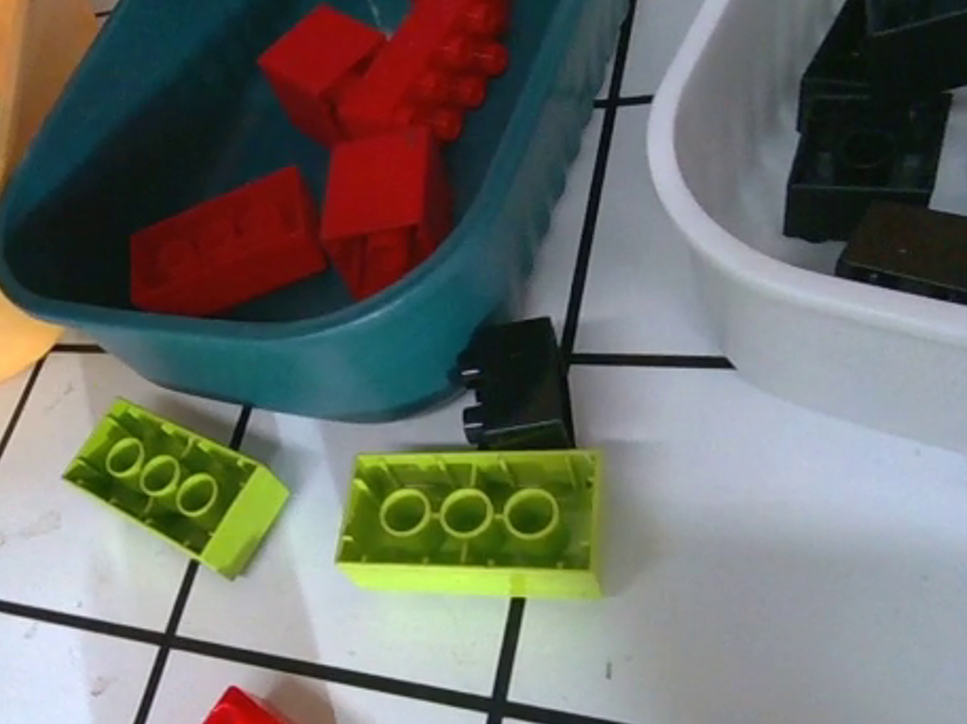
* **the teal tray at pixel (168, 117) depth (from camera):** 0.302 m.
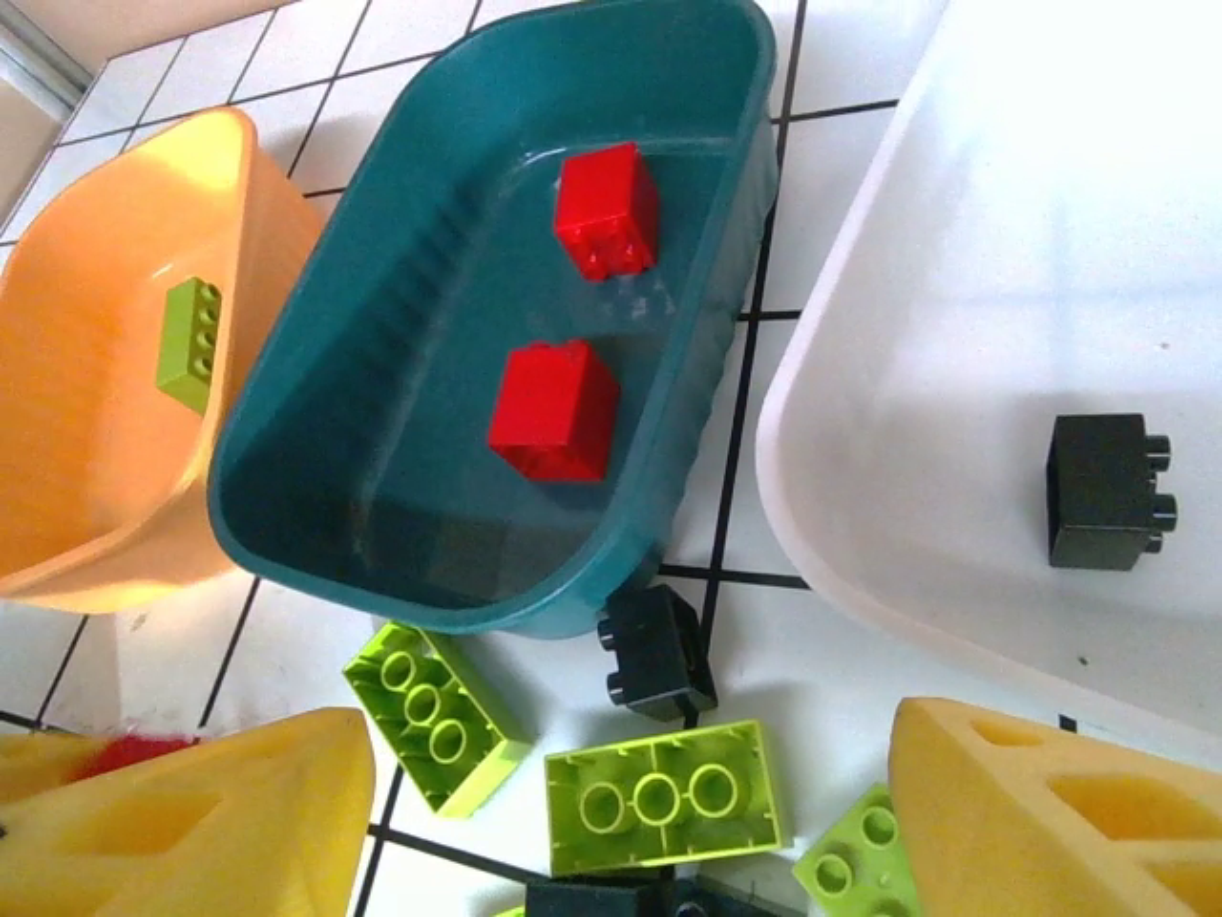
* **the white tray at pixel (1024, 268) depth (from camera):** 0.245 m.
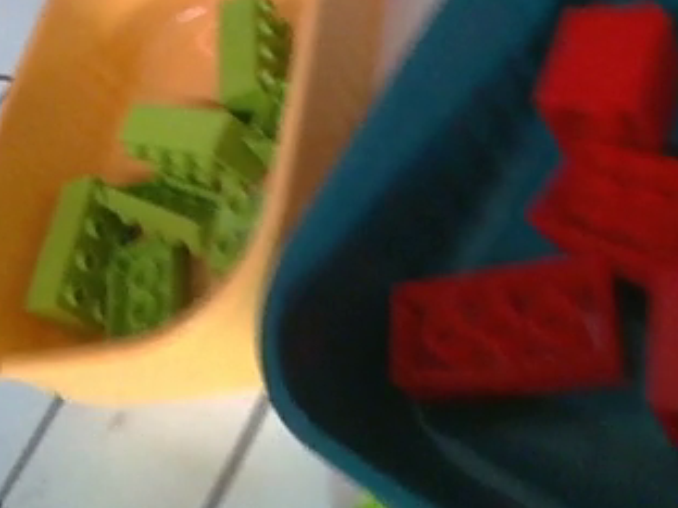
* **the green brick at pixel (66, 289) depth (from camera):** 0.343 m.
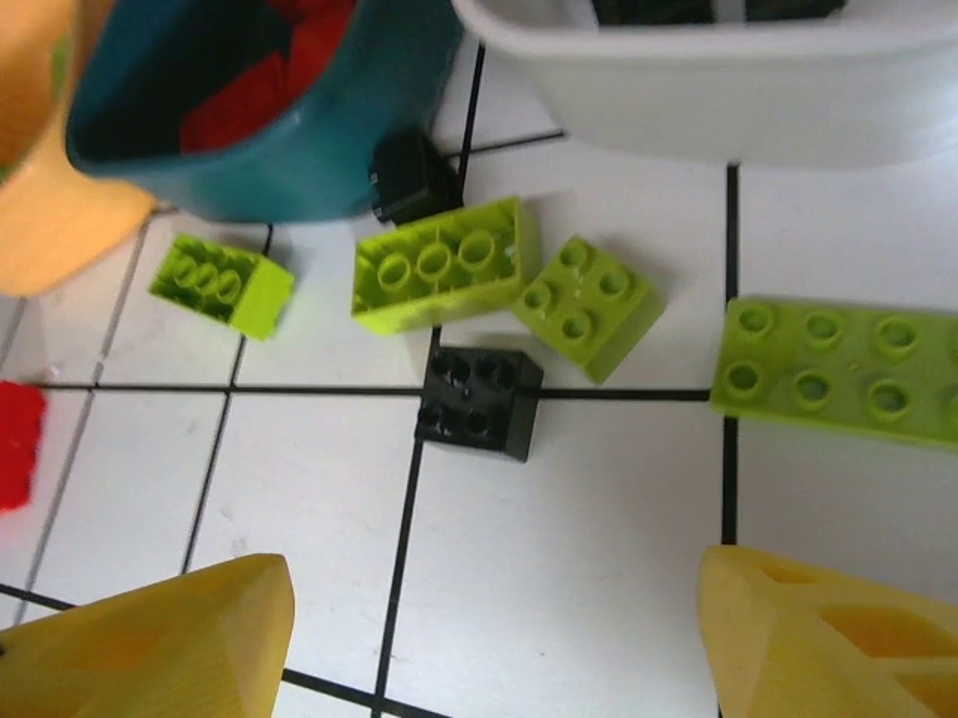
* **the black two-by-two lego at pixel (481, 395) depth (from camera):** 0.177 m.
